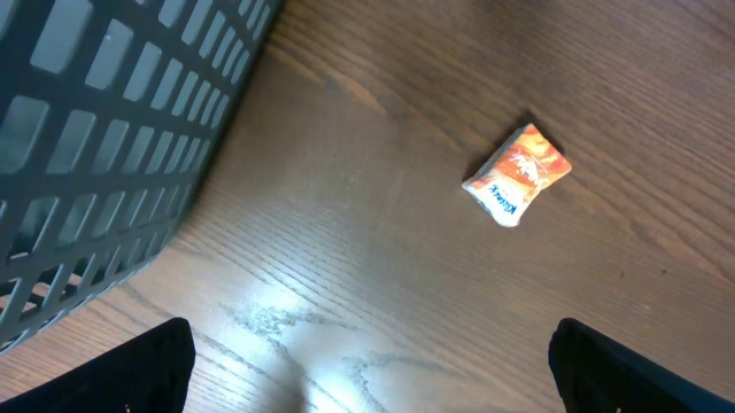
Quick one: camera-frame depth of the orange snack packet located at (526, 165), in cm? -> Approximately 29.8 centimeters
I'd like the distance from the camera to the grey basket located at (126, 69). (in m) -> Approximately 0.151 meters
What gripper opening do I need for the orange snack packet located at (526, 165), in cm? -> Approximately 4.7 centimeters
